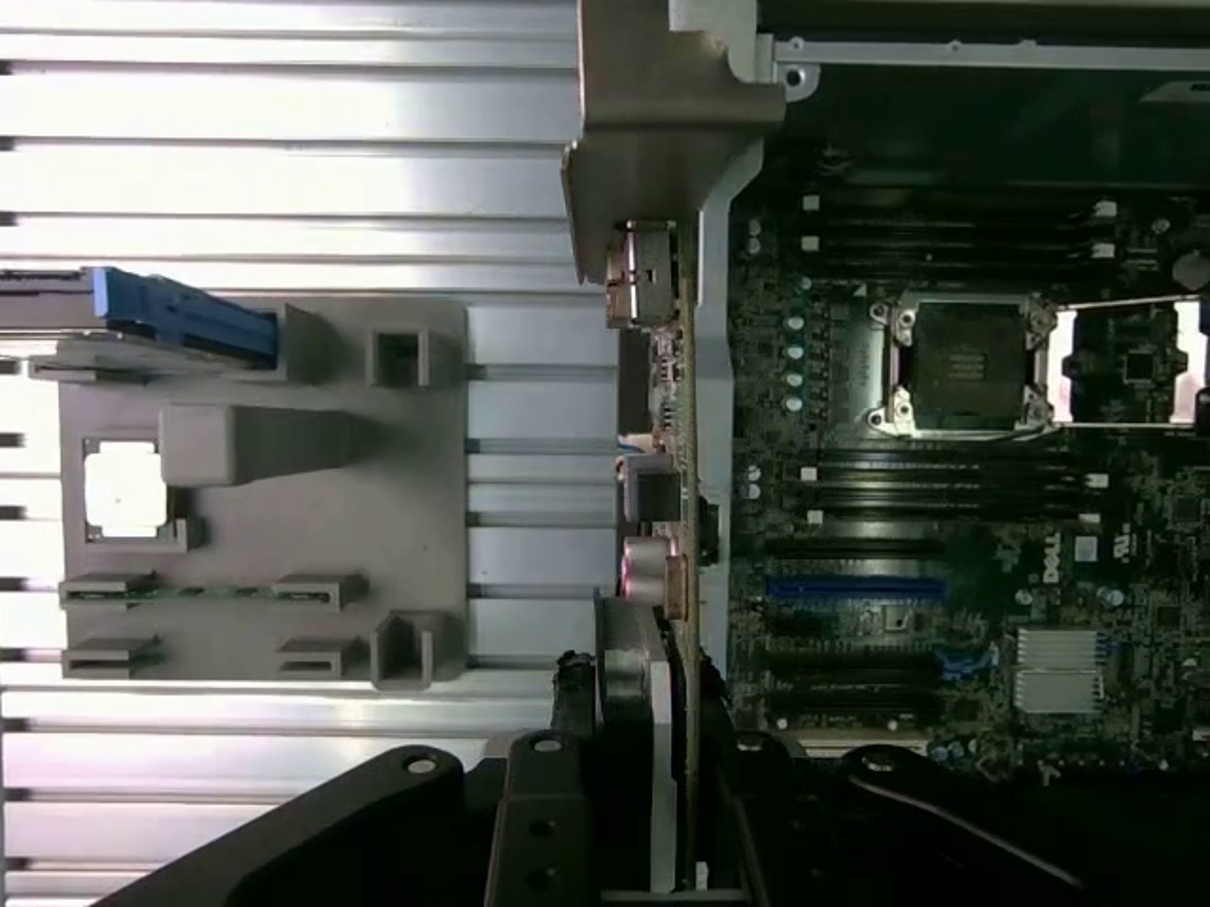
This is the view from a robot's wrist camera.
Prompt: Which image half, left or right, should the arm drop a lid in so it is on the other side from the CPU socket?
Response: left

Prompt: Should someone behind the camera, looking the same way, grab the CPU socket with their left or right hand to avoid reaching across their body?
Response: right

